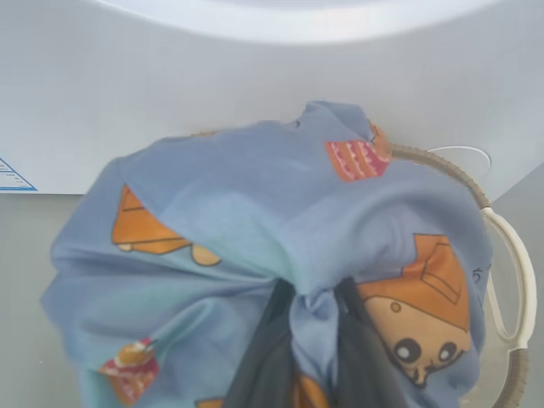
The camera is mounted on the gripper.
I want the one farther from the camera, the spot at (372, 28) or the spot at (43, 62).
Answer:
spot at (43, 62)
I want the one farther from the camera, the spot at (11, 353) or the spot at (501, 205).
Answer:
spot at (501, 205)
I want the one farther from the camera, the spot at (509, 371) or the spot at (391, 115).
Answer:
spot at (391, 115)
